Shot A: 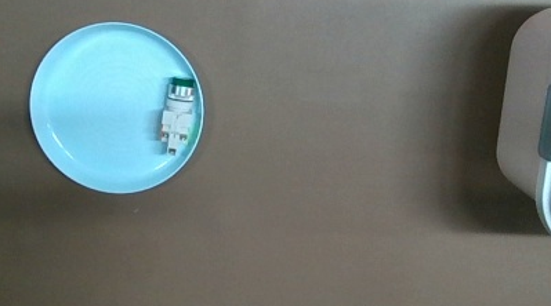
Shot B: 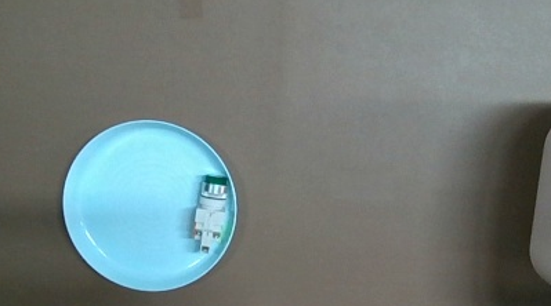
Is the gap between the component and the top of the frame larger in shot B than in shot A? yes
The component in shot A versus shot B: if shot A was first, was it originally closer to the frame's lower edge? no
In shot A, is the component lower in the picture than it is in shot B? no
